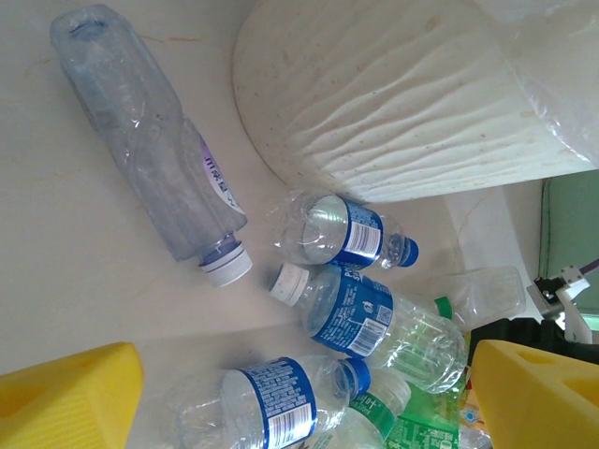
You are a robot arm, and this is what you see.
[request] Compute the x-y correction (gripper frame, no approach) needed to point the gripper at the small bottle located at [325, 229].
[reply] Right: 1.6 cm, then down: 5.1 cm
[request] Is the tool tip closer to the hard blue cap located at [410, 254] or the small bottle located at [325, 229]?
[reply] The small bottle
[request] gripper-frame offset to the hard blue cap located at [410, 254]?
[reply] Right: 10.3 cm, then down: 10.8 cm, then forward: 23.7 cm
